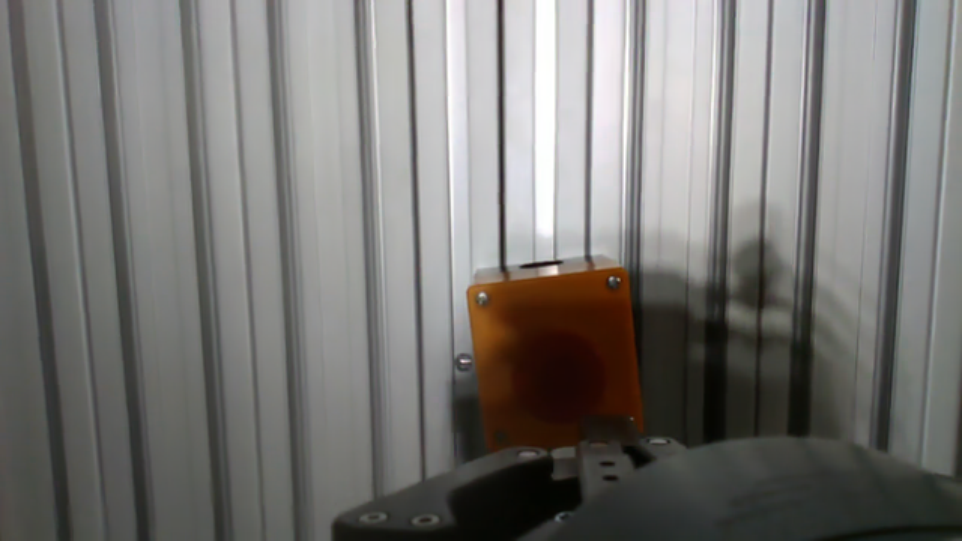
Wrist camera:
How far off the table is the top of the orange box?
It reaches 6.8 cm.
